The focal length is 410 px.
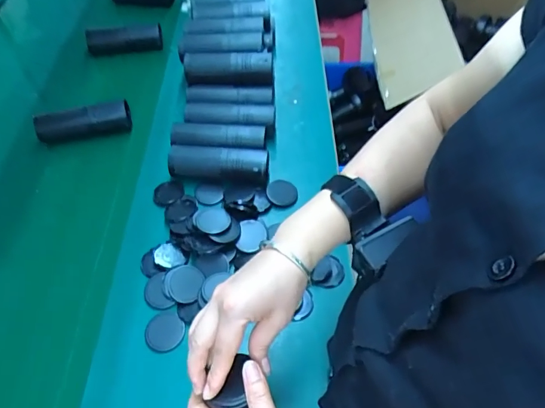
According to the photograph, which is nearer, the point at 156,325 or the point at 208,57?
the point at 156,325

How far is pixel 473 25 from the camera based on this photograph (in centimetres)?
141.1

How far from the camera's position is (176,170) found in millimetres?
684

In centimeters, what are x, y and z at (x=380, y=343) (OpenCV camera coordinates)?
(7.4, 9.5, 28.4)

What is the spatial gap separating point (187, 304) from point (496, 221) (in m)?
0.46

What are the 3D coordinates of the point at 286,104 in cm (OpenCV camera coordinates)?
(2.8, -19.9, 82.4)

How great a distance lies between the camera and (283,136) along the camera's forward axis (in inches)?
30.28

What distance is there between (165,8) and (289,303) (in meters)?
1.05

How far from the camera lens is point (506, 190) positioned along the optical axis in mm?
188

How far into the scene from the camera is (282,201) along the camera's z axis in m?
0.67

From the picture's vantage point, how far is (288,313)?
0.35 metres

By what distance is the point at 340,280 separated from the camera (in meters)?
0.58

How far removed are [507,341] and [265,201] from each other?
521 millimetres

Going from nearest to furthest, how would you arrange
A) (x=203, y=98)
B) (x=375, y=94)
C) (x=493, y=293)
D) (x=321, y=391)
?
(x=493, y=293) < (x=321, y=391) < (x=203, y=98) < (x=375, y=94)

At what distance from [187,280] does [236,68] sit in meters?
0.41

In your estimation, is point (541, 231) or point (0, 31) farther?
point (0, 31)

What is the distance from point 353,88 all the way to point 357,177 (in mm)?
1217

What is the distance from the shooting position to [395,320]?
0.28 metres

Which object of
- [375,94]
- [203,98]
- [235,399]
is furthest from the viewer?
[375,94]

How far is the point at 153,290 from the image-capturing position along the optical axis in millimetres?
574

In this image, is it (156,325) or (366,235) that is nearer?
(366,235)

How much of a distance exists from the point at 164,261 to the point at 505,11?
1.52m

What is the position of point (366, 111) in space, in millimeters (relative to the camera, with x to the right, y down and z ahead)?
(344, -339, 1500)
